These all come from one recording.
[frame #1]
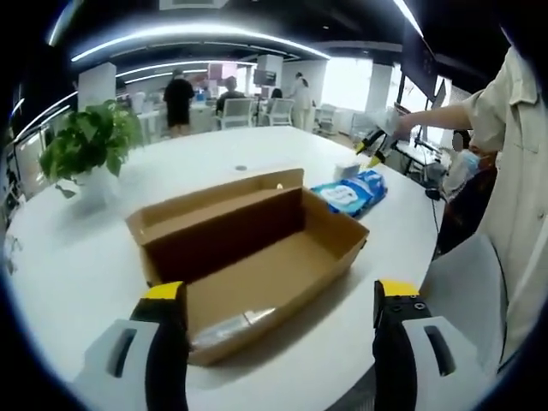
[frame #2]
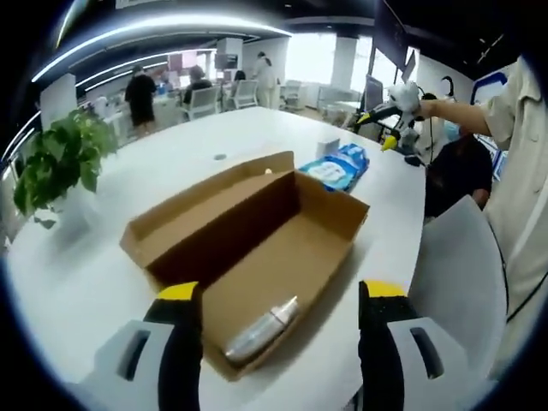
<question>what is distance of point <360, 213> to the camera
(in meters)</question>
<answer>0.28</answer>
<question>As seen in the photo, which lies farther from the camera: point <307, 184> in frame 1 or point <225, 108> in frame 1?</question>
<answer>point <225, 108> in frame 1</answer>
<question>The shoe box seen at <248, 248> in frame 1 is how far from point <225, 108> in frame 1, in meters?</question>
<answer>2.44</answer>
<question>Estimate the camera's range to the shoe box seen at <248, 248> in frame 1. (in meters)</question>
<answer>0.31</answer>
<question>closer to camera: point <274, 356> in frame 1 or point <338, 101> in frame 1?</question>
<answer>point <274, 356> in frame 1</answer>
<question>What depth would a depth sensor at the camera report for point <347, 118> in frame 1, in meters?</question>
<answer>4.52</answer>
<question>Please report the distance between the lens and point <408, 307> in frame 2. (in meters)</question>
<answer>0.06</answer>
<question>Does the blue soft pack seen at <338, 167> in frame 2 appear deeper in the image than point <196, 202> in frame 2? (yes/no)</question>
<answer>yes</answer>
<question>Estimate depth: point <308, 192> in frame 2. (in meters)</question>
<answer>0.33</answer>
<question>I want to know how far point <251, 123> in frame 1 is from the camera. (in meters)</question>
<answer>2.60</answer>
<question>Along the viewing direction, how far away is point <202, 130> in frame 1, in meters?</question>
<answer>2.65</answer>
